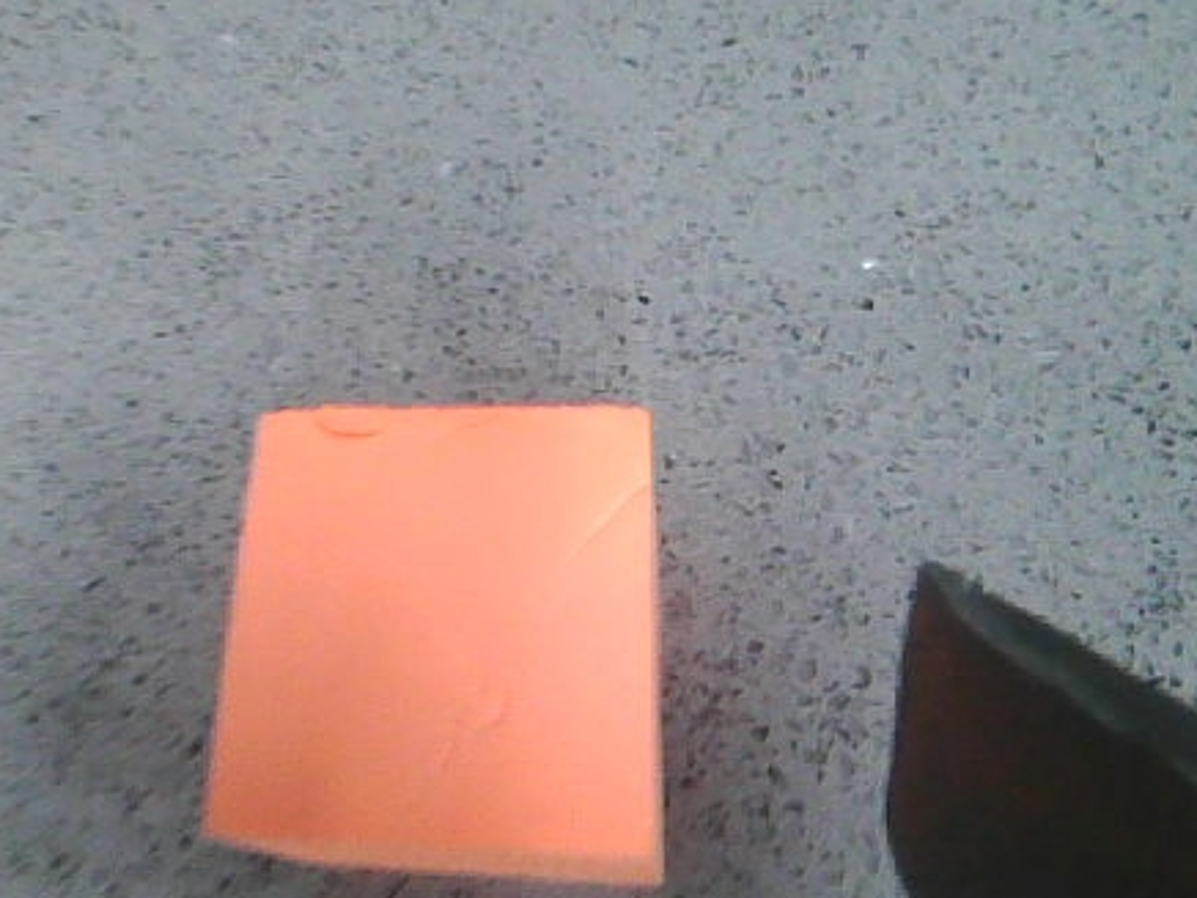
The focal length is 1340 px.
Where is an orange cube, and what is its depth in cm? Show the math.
Position in the image: (446, 660)
Endpoints: (435, 410), (435, 871)
Size in the image = 871 - 410 = 461 px
True size ≈ 6.1 cm
Distance = focal length * true size / size in the image = 1340 * 6.1 / 461 = 17.7 cm
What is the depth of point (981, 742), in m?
0.090
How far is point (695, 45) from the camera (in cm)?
28.8
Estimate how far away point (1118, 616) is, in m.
0.226
